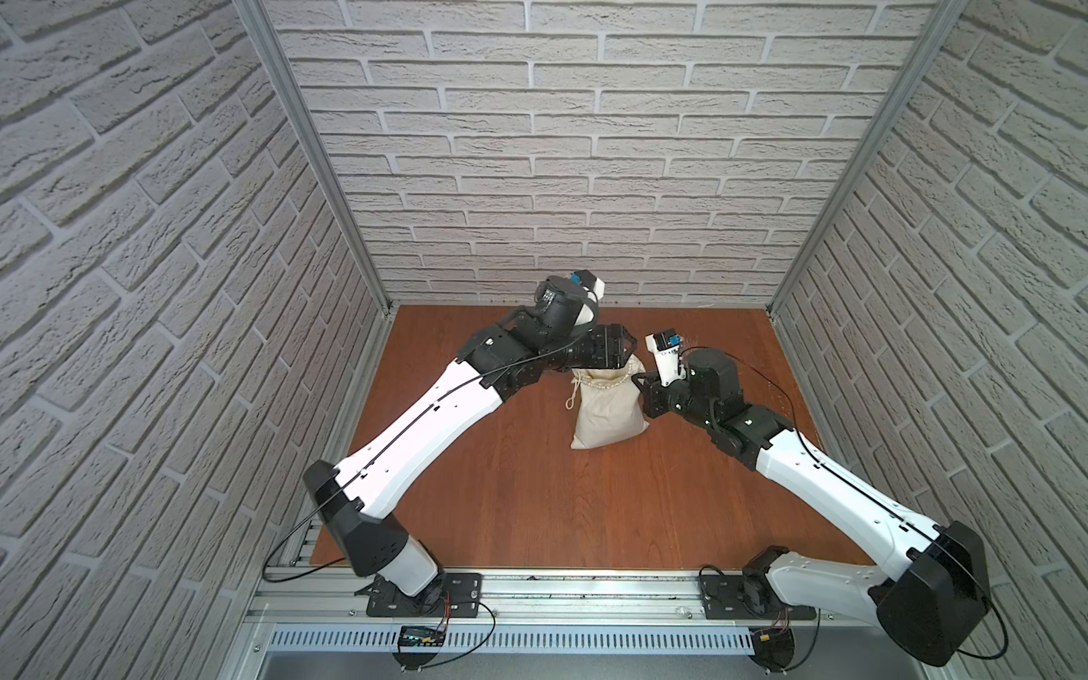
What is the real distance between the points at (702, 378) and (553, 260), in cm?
65.4
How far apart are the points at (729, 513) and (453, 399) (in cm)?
68.5
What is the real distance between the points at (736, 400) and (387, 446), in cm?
47.4
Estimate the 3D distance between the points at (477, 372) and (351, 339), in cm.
78.4
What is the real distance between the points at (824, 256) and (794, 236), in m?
0.09
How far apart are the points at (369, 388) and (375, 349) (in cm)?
16.4
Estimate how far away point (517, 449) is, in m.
0.94
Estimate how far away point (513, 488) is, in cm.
88.7
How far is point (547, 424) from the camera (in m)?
0.98
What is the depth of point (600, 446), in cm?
92.2
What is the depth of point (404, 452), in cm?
42.7
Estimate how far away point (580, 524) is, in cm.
83.9
